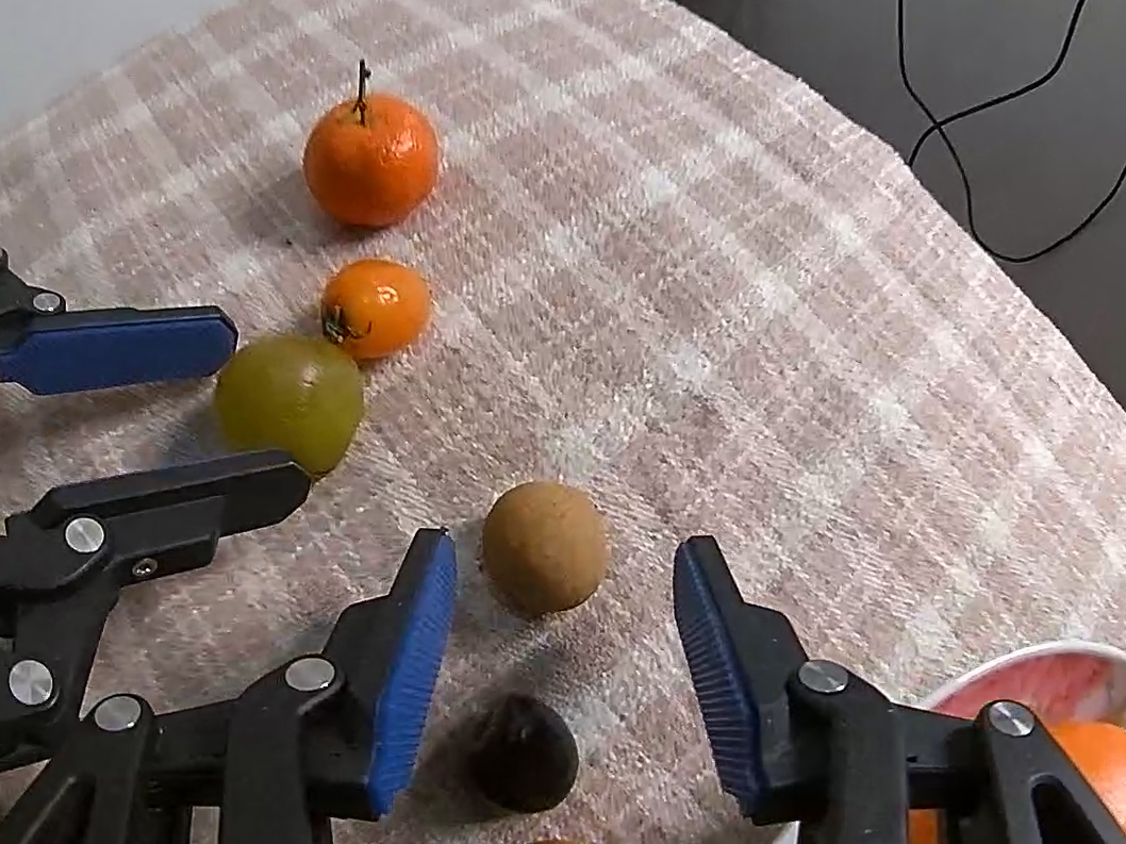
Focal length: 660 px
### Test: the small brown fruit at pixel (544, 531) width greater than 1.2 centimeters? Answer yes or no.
yes

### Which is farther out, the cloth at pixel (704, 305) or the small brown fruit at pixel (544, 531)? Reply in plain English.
Between the small brown fruit at pixel (544, 531) and the cloth at pixel (704, 305), the one that lies farther from the camera is the cloth.

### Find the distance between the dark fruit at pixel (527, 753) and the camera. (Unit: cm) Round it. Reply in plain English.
The picture puts the dark fruit at pixel (527, 753) at a depth of 11 centimeters.

